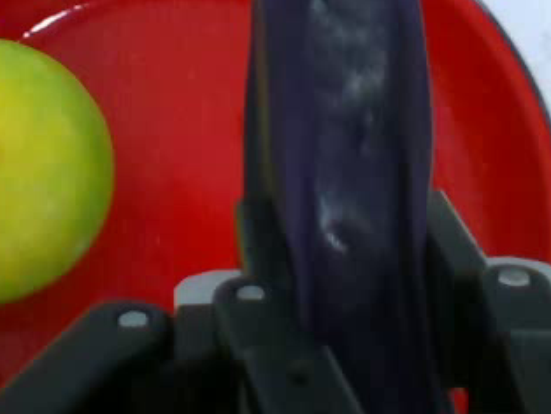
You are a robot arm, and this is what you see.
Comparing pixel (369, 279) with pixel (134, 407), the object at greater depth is pixel (369, 279).
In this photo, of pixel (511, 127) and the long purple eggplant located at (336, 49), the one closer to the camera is the long purple eggplant located at (336, 49).
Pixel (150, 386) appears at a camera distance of 14.0 centimetres.
